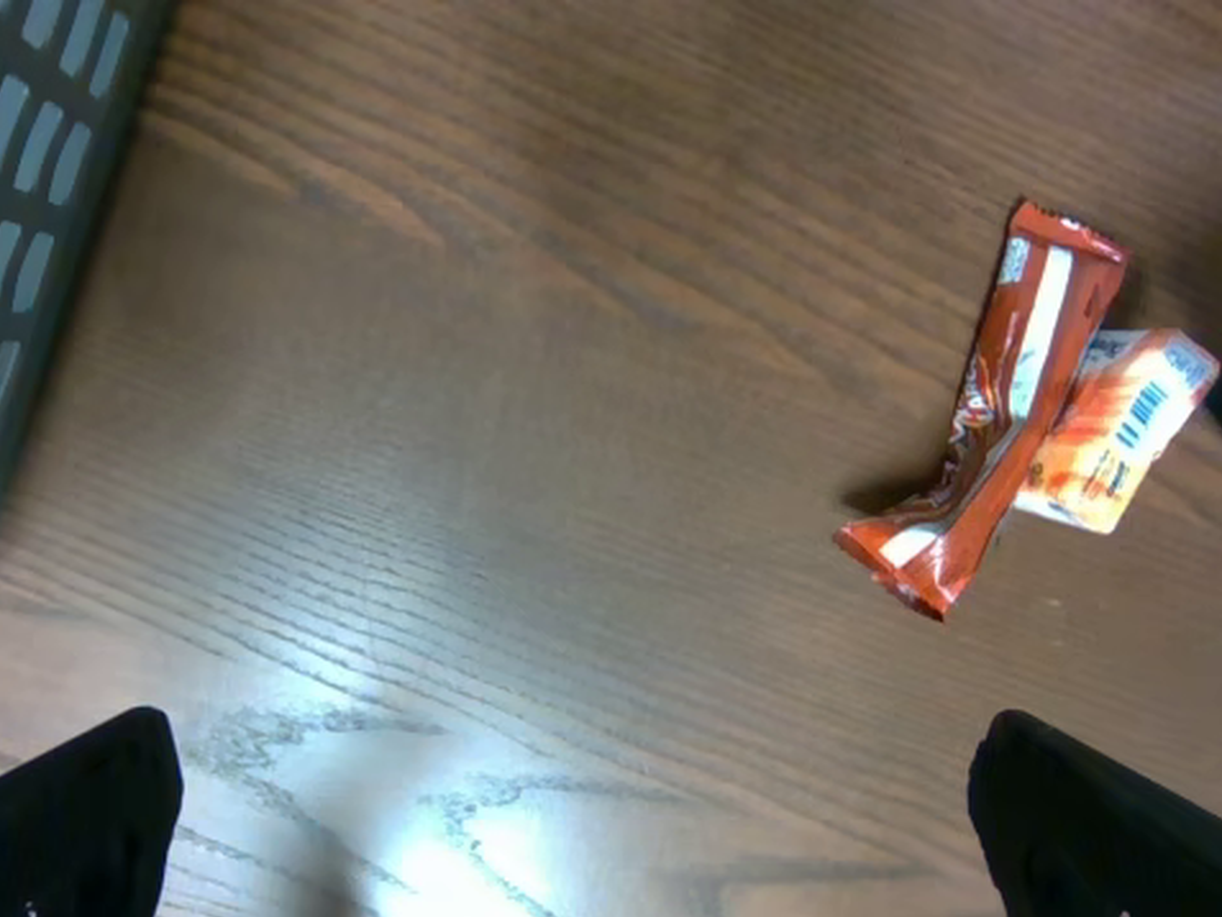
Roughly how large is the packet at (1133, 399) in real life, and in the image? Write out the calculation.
Real size: about 7.6 cm
Opposite edges: (1074, 524), (1166, 332)
Size in pixels = sqrt((1166 - 1074)^2 + (524 - 332)^2) = 213 px
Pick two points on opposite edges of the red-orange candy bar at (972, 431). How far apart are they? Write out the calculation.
Real size: about 16.8 cm
Opposite edges: (887, 587), (1085, 228)
Size in pixels = sqrt((1085 - 887)^2 + (587 - 228)^2) = 410 px
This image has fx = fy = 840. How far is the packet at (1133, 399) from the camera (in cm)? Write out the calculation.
Depth = focal length * real size / size in pixels = 840 * 7.6 / 213 = 30.0 cm
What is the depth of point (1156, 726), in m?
0.364
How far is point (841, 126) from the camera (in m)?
0.332
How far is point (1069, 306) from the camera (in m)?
0.326
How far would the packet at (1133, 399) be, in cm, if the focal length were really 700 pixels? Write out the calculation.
Depth = focal length * real size / size in pixels = 700 * 7.6 / 213 = 25.0 cm
